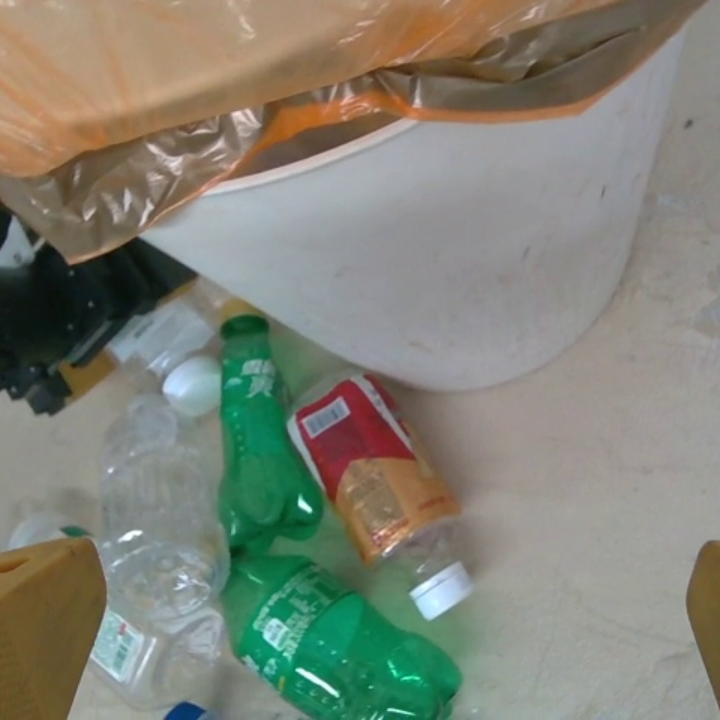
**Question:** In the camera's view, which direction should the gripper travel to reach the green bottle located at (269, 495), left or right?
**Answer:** left

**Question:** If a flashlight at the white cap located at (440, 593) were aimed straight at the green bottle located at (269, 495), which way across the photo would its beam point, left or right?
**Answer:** left

